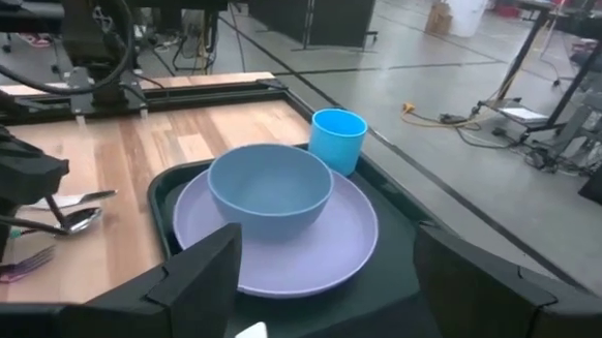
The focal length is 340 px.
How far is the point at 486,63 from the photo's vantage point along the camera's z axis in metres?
4.662

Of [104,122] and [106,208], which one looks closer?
[106,208]

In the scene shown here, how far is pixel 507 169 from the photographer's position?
7.987ft

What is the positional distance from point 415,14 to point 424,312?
250.96 inches

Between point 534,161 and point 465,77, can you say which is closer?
point 534,161

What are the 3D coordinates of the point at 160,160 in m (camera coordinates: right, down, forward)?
(-0.227, -0.013, 0.540)

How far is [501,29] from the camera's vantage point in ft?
17.642

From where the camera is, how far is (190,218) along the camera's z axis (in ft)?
1.352

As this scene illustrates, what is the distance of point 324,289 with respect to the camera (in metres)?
0.335

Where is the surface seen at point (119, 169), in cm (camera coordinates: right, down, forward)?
(-27.8, 0.0, 50.7)

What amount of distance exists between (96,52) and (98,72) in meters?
0.046

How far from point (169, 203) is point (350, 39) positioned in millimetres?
4497

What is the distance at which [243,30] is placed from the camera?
465.4 cm

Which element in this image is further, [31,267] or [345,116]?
[345,116]

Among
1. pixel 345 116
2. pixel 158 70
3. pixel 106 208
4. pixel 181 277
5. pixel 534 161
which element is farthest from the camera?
pixel 158 70

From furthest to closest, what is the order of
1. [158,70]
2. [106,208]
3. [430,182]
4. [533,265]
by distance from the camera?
[158,70]
[430,182]
[533,265]
[106,208]

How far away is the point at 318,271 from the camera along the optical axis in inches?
15.03

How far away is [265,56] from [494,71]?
9.720 feet

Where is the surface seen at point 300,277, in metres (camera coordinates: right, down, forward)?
(-0.001, 0.121, 0.373)

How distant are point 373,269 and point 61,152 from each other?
501 millimetres

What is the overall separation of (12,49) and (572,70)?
5.843 meters

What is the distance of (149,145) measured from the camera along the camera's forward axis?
1.875 feet

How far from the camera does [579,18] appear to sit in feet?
8.140
